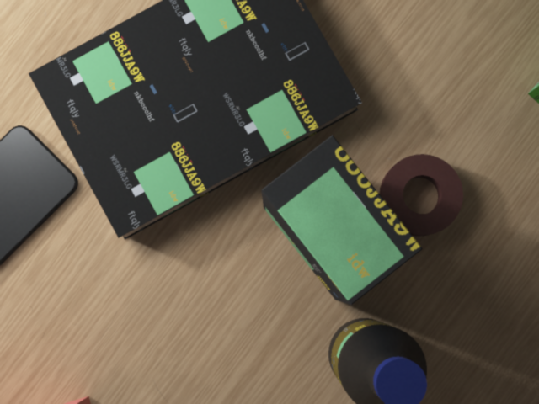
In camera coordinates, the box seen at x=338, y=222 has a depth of 64.3 cm.
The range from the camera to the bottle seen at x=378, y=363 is 59.8 cm.
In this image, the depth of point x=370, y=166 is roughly 81.4 cm.
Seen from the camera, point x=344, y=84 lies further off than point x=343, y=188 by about 14.0 cm.
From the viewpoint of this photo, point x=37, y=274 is 80.7 cm away.
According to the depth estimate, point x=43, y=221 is 80.5 cm from the camera.
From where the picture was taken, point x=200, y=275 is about 80.7 cm away.
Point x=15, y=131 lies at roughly 80.9 cm from the camera.
